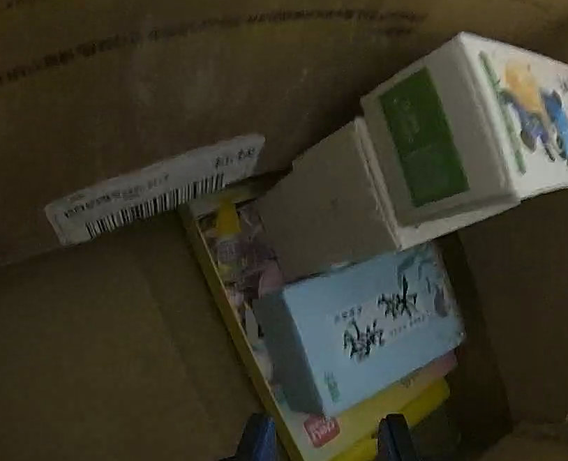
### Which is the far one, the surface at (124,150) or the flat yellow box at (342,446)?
The flat yellow box at (342,446).

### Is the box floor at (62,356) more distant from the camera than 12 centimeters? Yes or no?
Yes.

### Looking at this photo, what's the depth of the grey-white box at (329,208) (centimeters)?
Roughly 16.2 centimeters.

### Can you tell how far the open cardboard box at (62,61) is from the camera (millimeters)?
Roughly 78 millimeters.

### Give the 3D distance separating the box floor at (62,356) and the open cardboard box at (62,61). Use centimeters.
Roughly 15.8 centimeters.

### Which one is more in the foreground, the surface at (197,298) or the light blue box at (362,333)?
The light blue box at (362,333).

